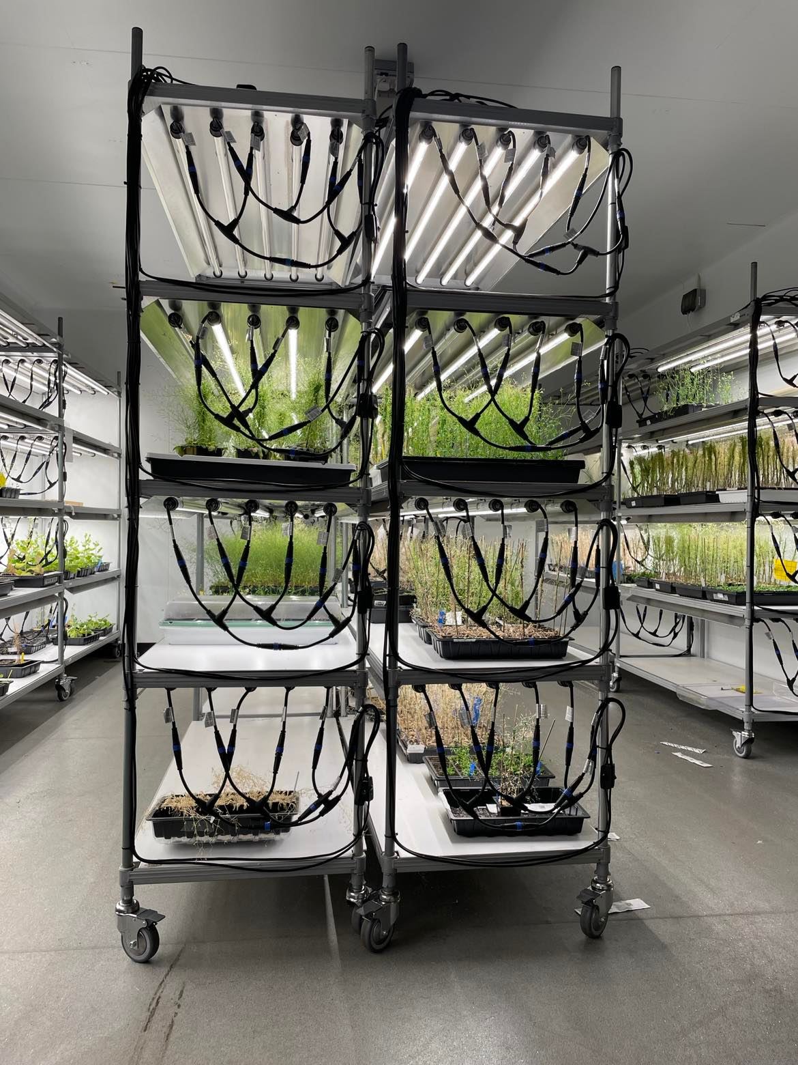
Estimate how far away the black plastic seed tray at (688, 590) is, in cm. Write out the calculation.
Edges: (674, 589), (705, 592)
Real size ≈ 19.9 cm
Apparent size = √((705 - 674)² + (592 - 589)²) = 31 px
Focal length ≈ 720 px
Depth = focal length · real size / apparent size = 720 · 19.9 / 31 = 462.2 cm
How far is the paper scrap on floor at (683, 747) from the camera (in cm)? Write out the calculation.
Edges: (660, 742), (705, 752)
Real size ≈ 26.0 cm
Apparent size = √((705 - 660)² + (752 - 742)²) = 46 px
Depth = focal length · real size / apparent size = 720 · 26.0 / 46 = 407.0 cm
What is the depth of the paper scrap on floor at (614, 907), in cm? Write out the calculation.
Edges: (575, 912), (647, 903)
Real size ≈ 23.7 cm
Apparent size = √((647 - 575)² + (912 - 903)²) = 73 px
Depth = focal length · real size / apparent size = 720 · 23.7 / 73 = 233.8 cm
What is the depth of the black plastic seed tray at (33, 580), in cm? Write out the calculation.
Edges: (12, 582), (61, 578)
Real size ≈ 32.4 cm
Apparent size = √((61 - 12)² + (582 - 578)²) = 49 px
Depth = focal length · real size / apparent size = 720 · 32.4 / 49 = 476.1 cm
